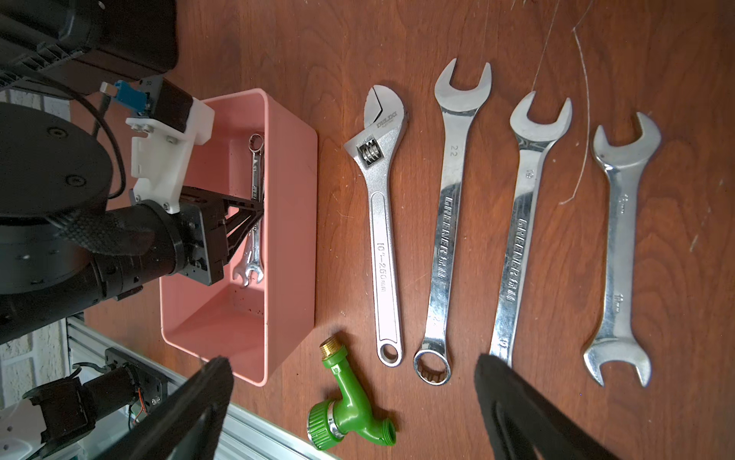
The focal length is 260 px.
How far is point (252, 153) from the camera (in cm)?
31.2
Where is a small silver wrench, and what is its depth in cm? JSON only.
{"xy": [251, 256], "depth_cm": 32.3}
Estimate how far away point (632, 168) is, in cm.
16.6
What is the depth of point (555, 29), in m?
0.182
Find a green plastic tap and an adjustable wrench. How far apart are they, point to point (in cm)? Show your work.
Green plastic tap: pixel (335, 417), depth ≈ 25.6 cm
Adjustable wrench: pixel (371, 147), depth ≈ 23.6 cm
Difference across the image ≈ 24.7 cm
Depth difference = 25.6 − 23.6 = 2.0 cm
Distance = √(difference across the image² + depth difference²) = √(24.7² + 2.0²) = 24.8 cm
